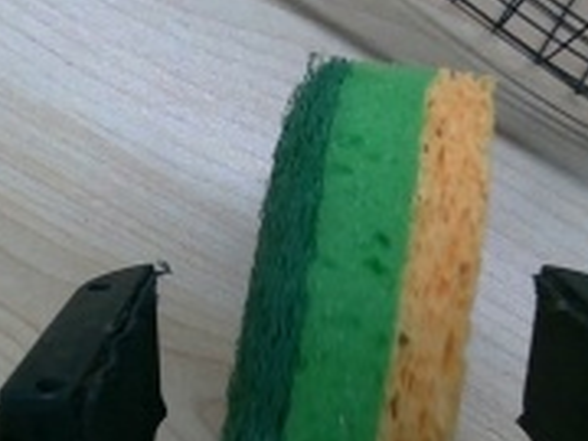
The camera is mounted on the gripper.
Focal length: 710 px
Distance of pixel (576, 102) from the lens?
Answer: 0.187 metres
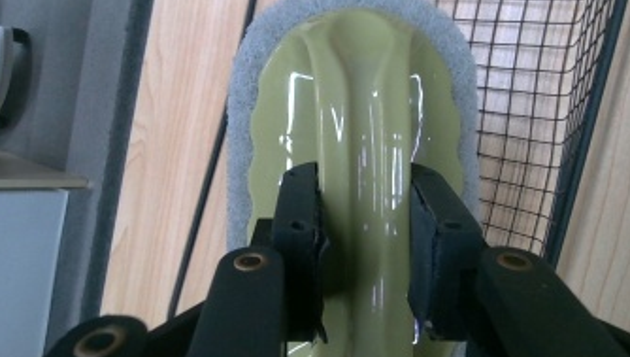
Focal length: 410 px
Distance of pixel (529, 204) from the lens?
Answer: 0.230 metres
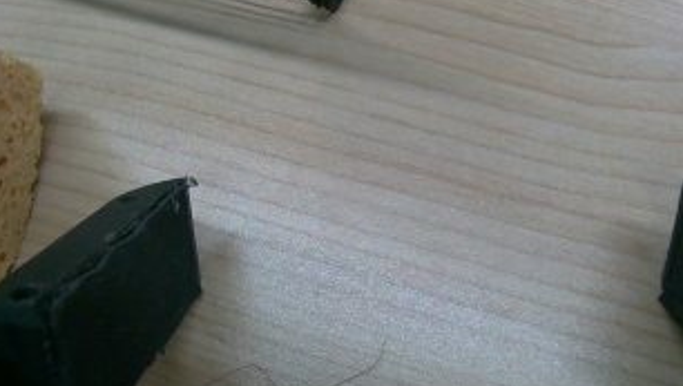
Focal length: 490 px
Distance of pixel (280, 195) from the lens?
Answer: 0.106 metres
